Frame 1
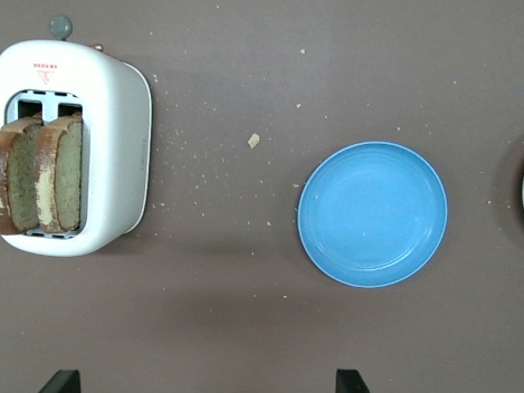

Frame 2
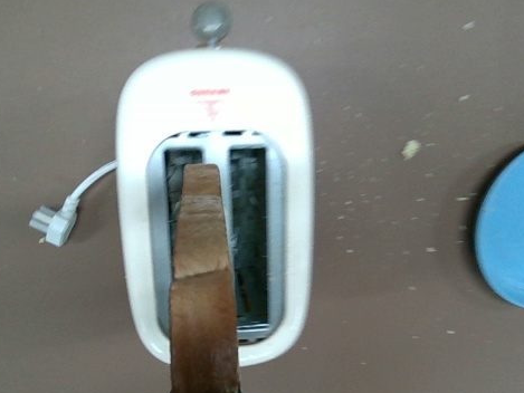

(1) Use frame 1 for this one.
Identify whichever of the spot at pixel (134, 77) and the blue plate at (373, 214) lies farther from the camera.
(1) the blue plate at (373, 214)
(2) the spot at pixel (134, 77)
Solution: 1
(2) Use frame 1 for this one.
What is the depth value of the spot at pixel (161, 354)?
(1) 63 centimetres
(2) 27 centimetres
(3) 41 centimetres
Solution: 1
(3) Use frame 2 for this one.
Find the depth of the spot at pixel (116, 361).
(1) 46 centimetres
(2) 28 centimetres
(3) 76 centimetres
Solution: 1
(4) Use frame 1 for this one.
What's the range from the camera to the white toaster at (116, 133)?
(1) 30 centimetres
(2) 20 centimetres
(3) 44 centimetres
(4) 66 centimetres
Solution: 3
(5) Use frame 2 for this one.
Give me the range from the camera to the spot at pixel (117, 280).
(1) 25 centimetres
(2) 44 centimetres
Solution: 2
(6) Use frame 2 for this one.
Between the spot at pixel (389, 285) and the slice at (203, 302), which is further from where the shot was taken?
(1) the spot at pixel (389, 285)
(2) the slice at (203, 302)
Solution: 1
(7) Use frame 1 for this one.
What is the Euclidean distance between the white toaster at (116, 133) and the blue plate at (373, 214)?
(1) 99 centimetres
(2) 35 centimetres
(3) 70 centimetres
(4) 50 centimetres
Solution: 2
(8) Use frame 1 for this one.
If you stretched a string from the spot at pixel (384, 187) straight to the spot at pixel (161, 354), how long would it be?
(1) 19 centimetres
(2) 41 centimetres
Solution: 2
